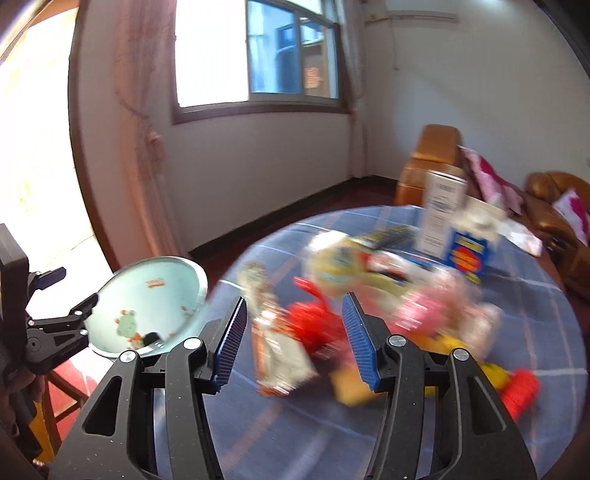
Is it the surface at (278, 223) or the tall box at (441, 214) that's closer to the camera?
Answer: the tall box at (441, 214)
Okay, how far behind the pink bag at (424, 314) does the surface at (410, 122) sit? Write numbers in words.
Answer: seventy-three inches
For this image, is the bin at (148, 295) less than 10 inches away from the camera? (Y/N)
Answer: N
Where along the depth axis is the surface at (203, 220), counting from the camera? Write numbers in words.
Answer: fifty-two inches
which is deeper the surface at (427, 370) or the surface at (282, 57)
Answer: the surface at (282, 57)
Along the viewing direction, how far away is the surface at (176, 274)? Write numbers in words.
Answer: fifteen inches
